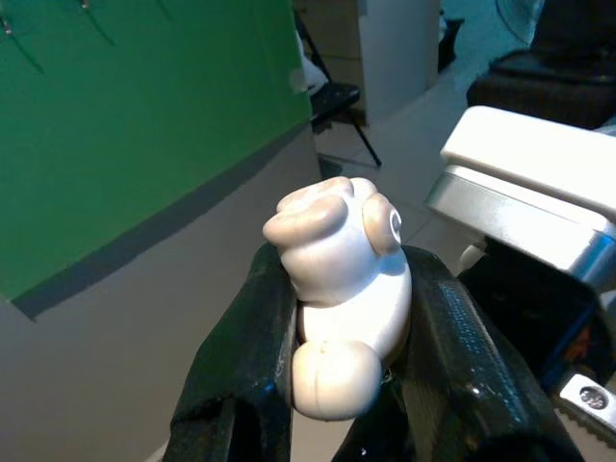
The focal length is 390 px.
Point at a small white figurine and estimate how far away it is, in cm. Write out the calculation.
Pixel: (334, 228)
Endpoints: (324, 181), (364, 411)
Apparent size = sqrt((364 - 324)**2 + (411 - 181)**2) = 233 px
True size ~ 4.6 cm
Distance = focal length * true size / apparent size = 390 * 4.6 / 233 = 7.7 cm
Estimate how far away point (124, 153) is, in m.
0.51
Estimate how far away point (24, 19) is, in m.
0.41
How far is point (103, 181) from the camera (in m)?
0.50
